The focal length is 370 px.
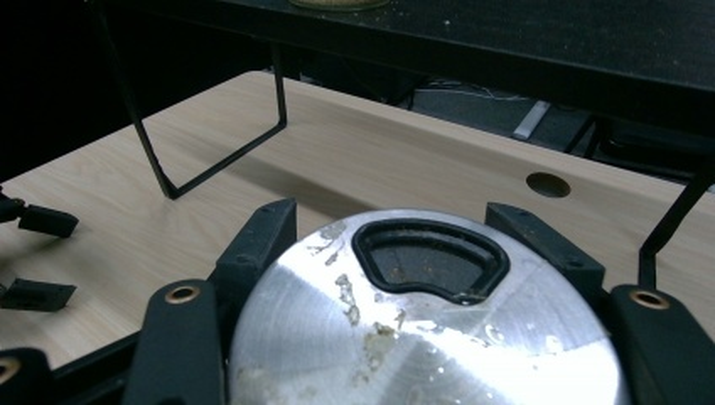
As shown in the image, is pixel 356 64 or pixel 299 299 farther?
pixel 356 64

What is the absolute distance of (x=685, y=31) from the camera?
16.5 centimetres

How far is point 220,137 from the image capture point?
50.8cm

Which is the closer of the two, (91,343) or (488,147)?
(91,343)

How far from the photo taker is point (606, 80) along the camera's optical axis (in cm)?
12.8

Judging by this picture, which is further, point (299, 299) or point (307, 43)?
point (307, 43)

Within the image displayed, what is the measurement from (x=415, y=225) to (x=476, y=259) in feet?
0.052

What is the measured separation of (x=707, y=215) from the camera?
0.397m

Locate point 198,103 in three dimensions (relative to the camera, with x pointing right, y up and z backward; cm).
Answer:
(-25.4, 15.7, -58.5)

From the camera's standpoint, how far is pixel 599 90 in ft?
0.428

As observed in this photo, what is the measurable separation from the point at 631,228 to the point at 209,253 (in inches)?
16.89

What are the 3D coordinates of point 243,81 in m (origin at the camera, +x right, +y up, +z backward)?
(-0.202, 0.214, -0.652)

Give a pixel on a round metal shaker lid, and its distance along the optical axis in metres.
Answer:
(422, 321), 0.061 metres

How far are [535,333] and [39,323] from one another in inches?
14.70

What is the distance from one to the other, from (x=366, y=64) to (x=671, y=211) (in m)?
1.646

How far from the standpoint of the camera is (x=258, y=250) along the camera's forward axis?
0.260 feet

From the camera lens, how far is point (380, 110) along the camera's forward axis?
57.4 cm

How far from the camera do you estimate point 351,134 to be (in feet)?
1.696
